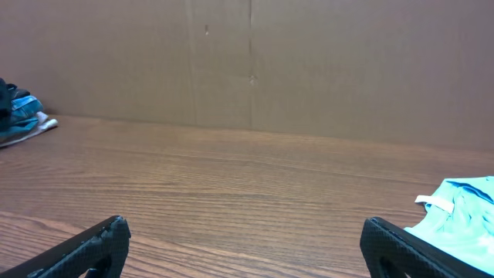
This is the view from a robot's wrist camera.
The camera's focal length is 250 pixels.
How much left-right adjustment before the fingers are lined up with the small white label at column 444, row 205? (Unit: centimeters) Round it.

right by 30 cm

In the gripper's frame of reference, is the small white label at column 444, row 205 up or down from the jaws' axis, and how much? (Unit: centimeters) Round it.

down by 18 cm

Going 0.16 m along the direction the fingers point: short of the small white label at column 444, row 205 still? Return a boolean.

true

